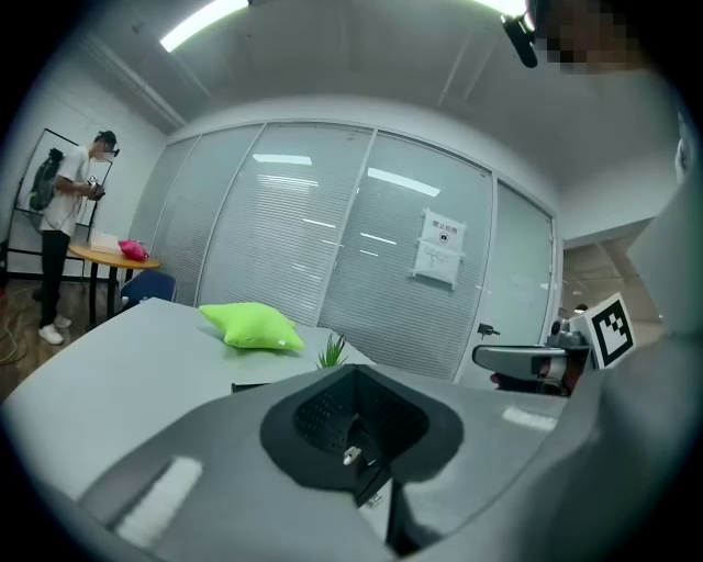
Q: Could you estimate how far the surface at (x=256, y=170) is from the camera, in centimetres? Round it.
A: Around 108 cm
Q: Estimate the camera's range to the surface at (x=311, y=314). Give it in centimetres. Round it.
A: Around 103 cm
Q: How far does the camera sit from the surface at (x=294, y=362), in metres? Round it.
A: Around 0.50 m
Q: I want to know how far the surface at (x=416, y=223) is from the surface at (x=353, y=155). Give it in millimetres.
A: Around 705 mm
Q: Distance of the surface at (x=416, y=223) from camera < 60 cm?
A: No
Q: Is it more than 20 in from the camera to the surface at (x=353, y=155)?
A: Yes
